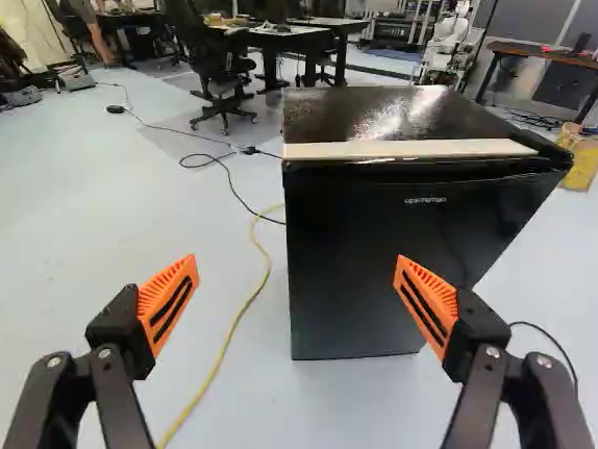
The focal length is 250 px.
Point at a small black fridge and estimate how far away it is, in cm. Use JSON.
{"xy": [413, 172], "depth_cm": 39.0}
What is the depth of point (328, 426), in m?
0.736
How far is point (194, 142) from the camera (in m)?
2.197
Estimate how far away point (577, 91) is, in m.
2.229
